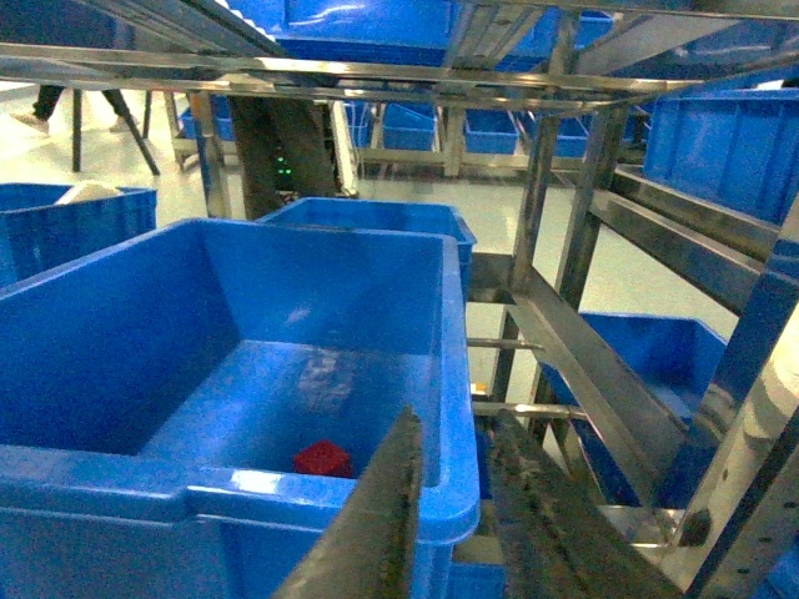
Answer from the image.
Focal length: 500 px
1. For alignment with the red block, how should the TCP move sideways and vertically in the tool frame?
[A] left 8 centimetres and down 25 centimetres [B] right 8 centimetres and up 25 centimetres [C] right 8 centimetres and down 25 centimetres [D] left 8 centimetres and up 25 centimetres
[A]
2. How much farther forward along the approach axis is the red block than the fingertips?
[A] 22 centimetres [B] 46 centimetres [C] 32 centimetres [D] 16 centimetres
[A]
